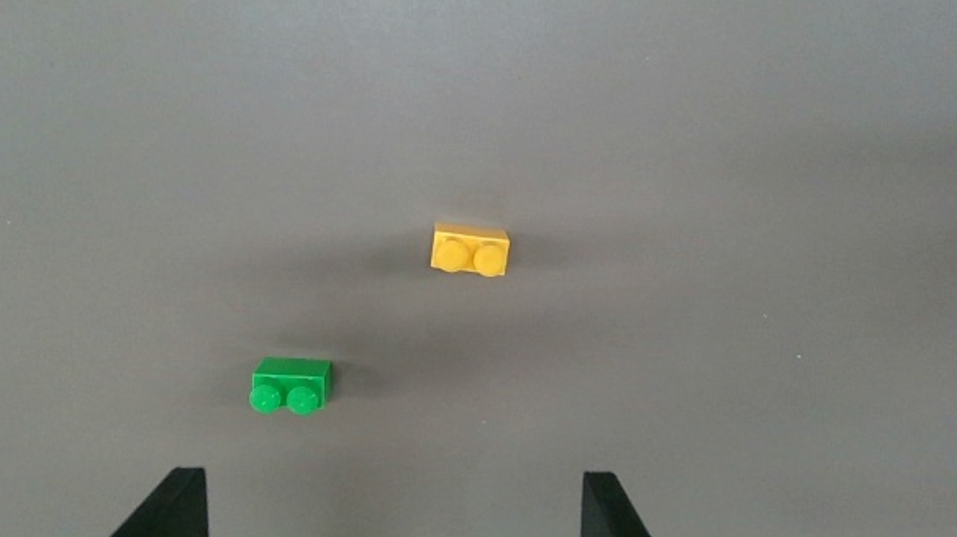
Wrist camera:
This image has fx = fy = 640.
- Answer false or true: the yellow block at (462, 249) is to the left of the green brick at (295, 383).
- false
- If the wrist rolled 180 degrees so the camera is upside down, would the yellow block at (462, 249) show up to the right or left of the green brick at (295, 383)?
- left
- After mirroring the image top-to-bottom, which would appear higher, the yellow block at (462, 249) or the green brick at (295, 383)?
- the green brick
